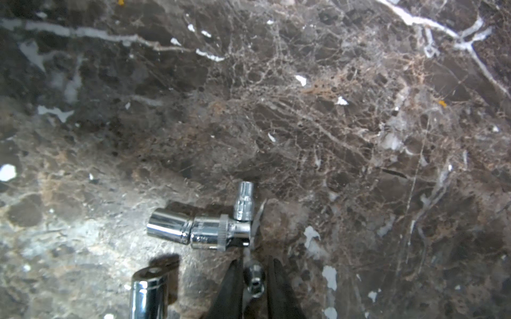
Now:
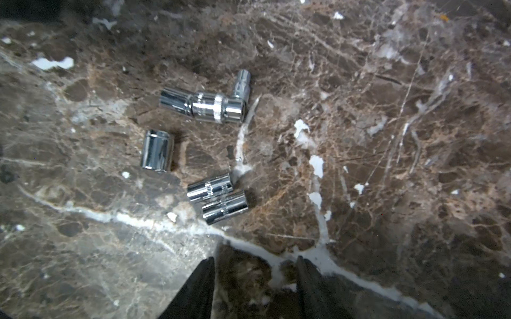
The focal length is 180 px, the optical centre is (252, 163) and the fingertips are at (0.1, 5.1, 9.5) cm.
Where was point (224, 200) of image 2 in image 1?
out of view
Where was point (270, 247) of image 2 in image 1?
out of view
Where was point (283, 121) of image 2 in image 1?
[291, 229]
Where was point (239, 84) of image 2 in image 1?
[244, 203]
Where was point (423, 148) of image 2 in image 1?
[429, 245]
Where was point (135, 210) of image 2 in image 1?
out of view
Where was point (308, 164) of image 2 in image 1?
[321, 277]
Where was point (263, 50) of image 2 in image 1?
[264, 145]
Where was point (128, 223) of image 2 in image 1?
out of view
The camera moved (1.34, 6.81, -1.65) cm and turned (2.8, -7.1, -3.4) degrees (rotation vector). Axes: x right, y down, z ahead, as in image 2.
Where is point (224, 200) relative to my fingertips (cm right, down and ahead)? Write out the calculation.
Same point in image 1: out of view, so can't triangulate
Estimated depth ~ 10.1 cm
Right of the camera = (x - centre x) * depth / focal length = (224 - 252) * 10.1 / 180 = -1.6 cm
Down from the camera = (y - centre y) * depth / focal length = (200 - 163) * 10.1 / 180 = 2.1 cm
From the fingertips = (right, down, depth) - fingertips = (-1.6, 2.1, 10.1) - (0.1, 5.1, 9.5) = (-1.7, -3.0, 0.6) cm
Between the fingers? no
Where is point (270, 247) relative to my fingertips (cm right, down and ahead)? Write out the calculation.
Same point in image 1: out of view, so can't triangulate
Estimated depth ~ 10.5 cm
Right of the camera ~ 1.0 cm
Down from the camera ~ 4.6 cm
From the fingertips = (right, down, depth) - fingertips = (1.0, 4.6, 10.5) - (0.1, 5.1, 9.5) = (0.9, -0.5, 1.0) cm
Between the fingers? maybe
